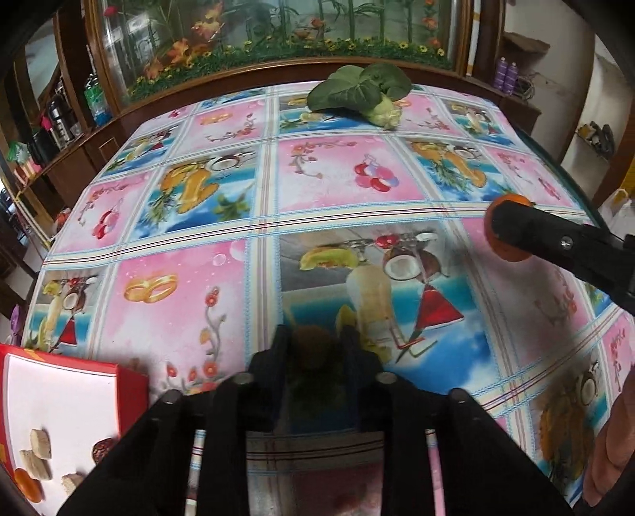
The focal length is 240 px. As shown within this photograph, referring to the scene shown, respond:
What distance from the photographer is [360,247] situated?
16.1 centimetres

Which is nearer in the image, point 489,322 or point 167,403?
point 167,403

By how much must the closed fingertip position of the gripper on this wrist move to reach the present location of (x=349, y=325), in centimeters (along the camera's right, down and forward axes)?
(1.7, -0.6, -1.0)

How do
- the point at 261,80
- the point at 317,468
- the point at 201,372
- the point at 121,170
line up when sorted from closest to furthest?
the point at 317,468 < the point at 201,372 < the point at 121,170 < the point at 261,80

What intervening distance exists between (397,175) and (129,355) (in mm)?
263

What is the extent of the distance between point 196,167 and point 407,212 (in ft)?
0.733

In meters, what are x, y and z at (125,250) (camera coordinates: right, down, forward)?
(-0.171, -0.016, 0.173)

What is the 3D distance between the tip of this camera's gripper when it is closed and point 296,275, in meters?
0.039

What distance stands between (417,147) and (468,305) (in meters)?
0.199

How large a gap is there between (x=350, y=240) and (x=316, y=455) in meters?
0.133

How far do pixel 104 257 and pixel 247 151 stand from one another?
18.9 cm

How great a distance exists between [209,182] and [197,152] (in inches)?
3.42

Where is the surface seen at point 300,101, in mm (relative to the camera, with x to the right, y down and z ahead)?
(-22, -259, 317)

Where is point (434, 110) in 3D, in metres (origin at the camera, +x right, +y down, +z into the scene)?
(0.202, -0.267, 0.314)

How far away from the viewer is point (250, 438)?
99 millimetres

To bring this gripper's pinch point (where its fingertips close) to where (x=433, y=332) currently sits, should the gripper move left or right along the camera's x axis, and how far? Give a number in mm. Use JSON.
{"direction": "right", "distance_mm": 69}

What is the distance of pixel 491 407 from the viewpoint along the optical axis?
0.097 metres

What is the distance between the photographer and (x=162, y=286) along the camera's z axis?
0.496 ft

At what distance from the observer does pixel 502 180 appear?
215mm

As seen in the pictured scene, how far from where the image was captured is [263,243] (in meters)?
0.167

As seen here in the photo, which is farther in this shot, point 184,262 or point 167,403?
point 184,262

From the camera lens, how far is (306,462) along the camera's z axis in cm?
9.2

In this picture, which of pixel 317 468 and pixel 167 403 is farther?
pixel 317 468

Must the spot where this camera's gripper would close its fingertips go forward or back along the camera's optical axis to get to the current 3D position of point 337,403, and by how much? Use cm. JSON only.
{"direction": "back", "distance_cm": 2.1}

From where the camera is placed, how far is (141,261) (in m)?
0.164

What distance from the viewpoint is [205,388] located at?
0.373ft

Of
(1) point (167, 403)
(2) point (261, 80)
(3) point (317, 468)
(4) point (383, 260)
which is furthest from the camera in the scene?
(2) point (261, 80)
